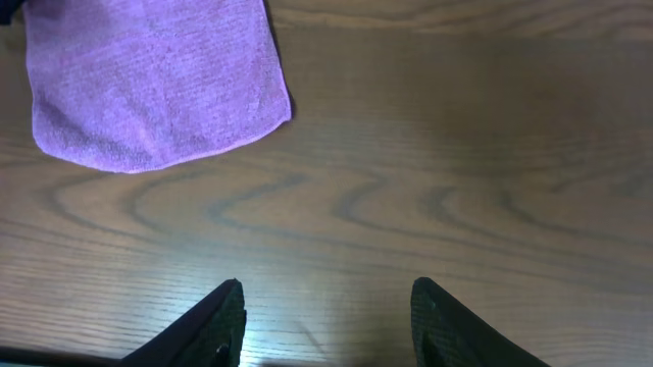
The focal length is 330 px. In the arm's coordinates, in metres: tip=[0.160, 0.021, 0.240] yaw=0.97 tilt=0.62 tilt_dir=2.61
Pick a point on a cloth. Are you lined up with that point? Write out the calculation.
Cloth: at (159, 91)
Going straight down, the gripper lands at: (336, 262)
Gap right in the picture ≈ -0.207 m
Gap up in the picture ≈ 0.193 m
Picture right, in the arm's axes = (cos(yaw), sin(yaw)) = (cos(0.97), sin(0.97)) = (0.565, 0.825)
Picture up, in the arm's axes = (-sin(yaw), cos(yaw)) = (-0.825, 0.565)
Move = gap right × picture right + gap up × picture up = -0.207 × (0.565, 0.825) + 0.193 × (-0.825, 0.565) = (-0.276, -0.062) m
Goal = tip + move = (0.160, 0.021) + (-0.276, -0.062) = (-0.116, -0.041) m
Distance to move = √((-0.276)² + (-0.062)²) = 0.283 m
Lined up (within 0.02 m)? 0.283 ≥ 0.02, so no
